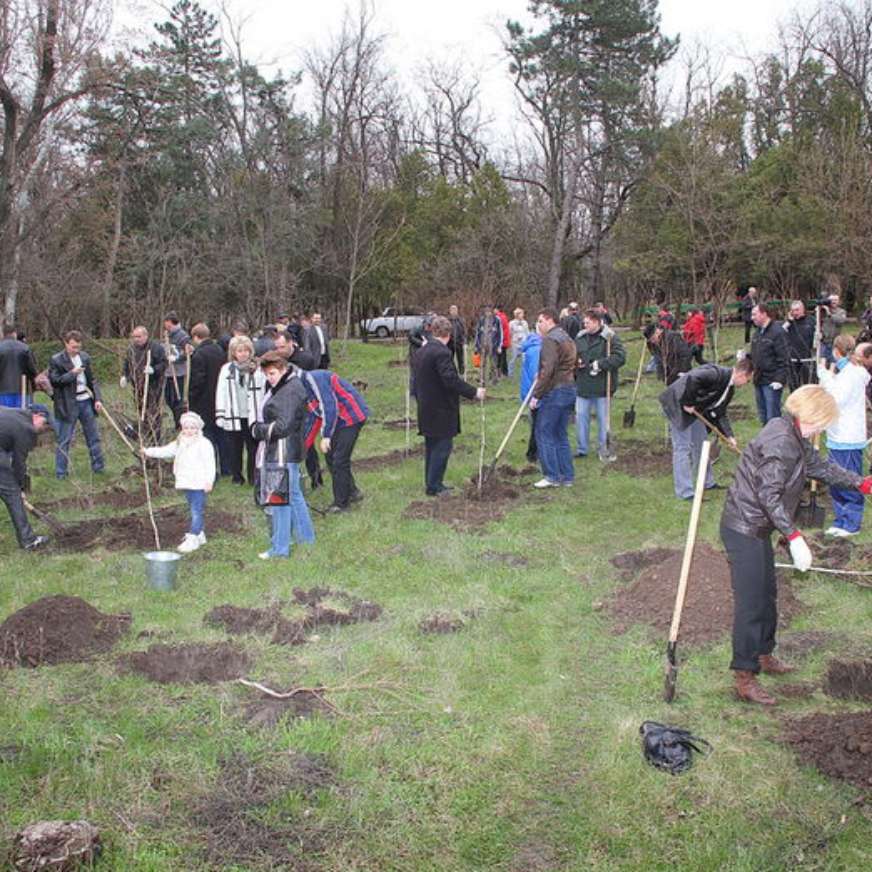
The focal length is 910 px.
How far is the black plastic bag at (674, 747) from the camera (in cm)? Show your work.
Edge pixels: (638, 730), (708, 750)
Real size ≈ 36.6 cm
Apparent size = √((708 − 638)² + (750 − 730)²) = 73 px
Distance = focal length × real size ÷ apparent size = 910 × 36.6 ÷ 73 = 456.2 cm
